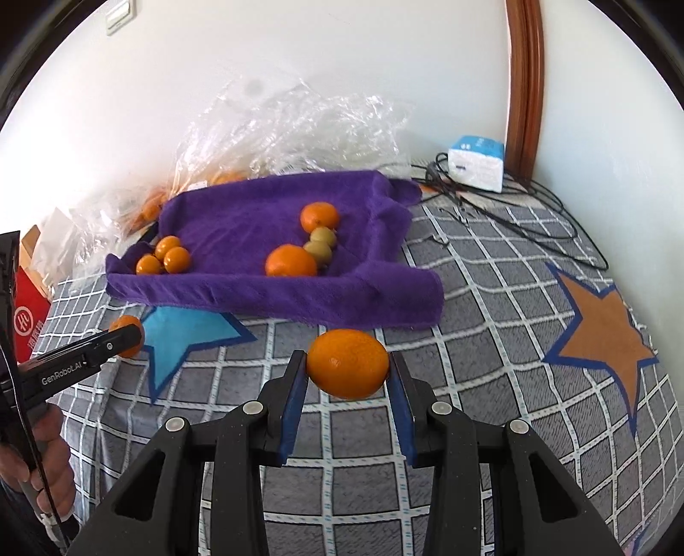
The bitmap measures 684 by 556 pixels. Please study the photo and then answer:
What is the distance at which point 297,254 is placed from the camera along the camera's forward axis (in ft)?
0.681

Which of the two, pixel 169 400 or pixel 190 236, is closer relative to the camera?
pixel 169 400

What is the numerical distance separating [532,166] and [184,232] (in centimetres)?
66.7

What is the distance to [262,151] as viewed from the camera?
15.69 inches

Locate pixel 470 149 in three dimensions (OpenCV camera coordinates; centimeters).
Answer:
(18.9, -21.7, 32.9)

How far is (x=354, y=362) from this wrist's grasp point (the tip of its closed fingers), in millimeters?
28

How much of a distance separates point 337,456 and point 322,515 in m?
0.039

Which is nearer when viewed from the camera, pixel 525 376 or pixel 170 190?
pixel 525 376

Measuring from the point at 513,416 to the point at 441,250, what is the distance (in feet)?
0.540

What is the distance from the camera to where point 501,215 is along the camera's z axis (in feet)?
0.972

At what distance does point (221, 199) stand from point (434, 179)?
32.8cm

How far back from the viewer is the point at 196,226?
33.7 cm

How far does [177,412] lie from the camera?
15.5cm

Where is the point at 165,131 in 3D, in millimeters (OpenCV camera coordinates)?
(-378, -330, 373)

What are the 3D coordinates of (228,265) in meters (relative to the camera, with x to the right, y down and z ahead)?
(-0.128, -0.027, 0.262)

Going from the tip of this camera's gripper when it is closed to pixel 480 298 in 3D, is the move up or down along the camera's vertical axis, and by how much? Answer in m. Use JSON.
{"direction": "up", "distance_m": 0.030}

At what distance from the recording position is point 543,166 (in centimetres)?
38.3

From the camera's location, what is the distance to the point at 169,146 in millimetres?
399

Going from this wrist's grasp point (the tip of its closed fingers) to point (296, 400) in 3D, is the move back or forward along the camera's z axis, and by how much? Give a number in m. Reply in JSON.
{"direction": "back", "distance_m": 0.044}

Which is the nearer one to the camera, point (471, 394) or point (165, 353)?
point (471, 394)

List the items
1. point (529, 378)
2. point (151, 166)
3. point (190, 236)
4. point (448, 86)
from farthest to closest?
point (151, 166) → point (448, 86) → point (190, 236) → point (529, 378)

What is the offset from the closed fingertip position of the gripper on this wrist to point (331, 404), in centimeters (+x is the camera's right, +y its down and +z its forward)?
(-1.1, 3.7, 3.0)

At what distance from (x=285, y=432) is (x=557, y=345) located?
0.677ft

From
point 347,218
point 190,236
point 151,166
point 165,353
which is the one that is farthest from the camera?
point 151,166

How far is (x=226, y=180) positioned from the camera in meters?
0.380

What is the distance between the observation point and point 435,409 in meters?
0.074

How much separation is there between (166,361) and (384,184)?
0.994ft
